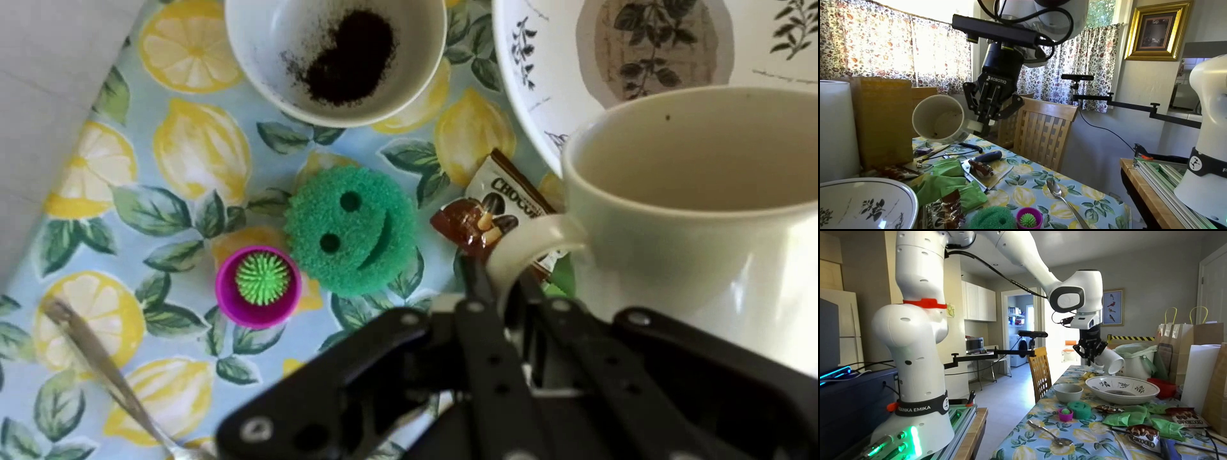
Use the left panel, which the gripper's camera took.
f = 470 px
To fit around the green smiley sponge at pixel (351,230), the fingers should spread 9.5 cm.
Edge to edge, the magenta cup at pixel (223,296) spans 5.9 cm.
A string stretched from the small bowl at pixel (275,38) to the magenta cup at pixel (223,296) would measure 19.5 cm.
